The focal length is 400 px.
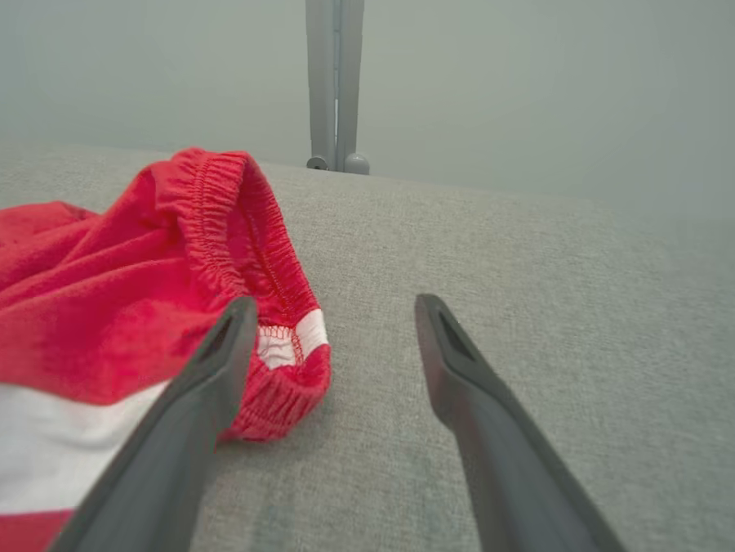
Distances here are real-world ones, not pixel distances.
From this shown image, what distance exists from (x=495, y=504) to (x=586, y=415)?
4.90 inches

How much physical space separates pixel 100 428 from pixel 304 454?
6.9 centimetres

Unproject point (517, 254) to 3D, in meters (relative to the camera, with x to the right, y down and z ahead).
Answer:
(0.088, -0.012, 0.250)

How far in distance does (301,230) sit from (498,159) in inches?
17.29

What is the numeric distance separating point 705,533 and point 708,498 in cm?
1.4

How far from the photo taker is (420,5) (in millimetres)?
495

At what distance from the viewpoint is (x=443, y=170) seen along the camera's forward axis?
0.62 meters

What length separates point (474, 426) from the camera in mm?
76

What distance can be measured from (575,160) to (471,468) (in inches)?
23.85

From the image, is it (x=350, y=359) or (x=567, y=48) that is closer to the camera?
(x=350, y=359)

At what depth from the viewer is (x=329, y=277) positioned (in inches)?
8.51

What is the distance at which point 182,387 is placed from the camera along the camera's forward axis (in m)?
0.07

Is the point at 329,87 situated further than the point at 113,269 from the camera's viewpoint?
Yes

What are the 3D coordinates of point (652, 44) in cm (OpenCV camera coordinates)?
(32.6, -26.6, 49.0)

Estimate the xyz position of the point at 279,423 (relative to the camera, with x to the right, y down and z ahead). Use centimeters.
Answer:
(-2.9, 4.9, 13.0)

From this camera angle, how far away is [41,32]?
561 millimetres

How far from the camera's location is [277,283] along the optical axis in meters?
0.18

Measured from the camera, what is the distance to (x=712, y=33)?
476mm

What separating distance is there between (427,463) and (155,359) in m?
0.10

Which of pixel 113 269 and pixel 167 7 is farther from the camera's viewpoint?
pixel 167 7

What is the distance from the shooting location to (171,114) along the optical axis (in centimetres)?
61.9

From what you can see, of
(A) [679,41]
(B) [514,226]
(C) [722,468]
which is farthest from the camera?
(A) [679,41]

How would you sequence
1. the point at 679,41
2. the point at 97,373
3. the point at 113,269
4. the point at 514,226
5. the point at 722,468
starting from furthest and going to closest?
the point at 679,41, the point at 514,226, the point at 722,468, the point at 113,269, the point at 97,373
